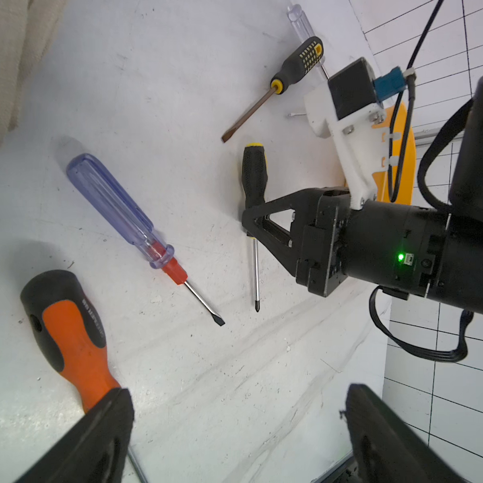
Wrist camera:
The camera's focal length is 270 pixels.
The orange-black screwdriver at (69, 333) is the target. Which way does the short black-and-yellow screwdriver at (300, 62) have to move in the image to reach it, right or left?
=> left
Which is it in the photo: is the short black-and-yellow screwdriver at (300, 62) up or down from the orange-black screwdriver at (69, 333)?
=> up
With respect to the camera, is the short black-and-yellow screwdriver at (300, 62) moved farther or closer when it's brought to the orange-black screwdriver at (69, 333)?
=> closer
